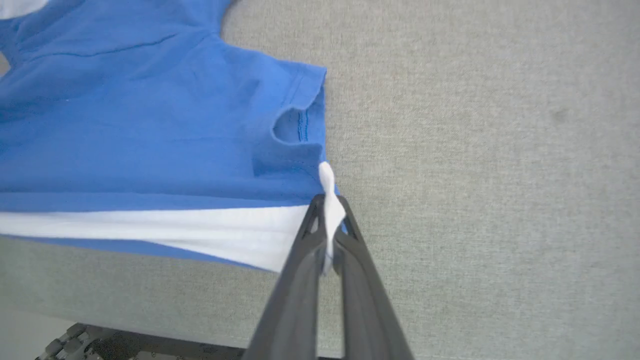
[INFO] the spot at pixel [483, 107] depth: 166 mm.
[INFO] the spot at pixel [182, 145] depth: 173 mm.
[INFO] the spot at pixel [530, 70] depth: 168 mm.
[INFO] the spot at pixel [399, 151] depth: 168 mm.
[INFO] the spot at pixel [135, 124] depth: 179 mm.
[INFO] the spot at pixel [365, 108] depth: 175 mm.
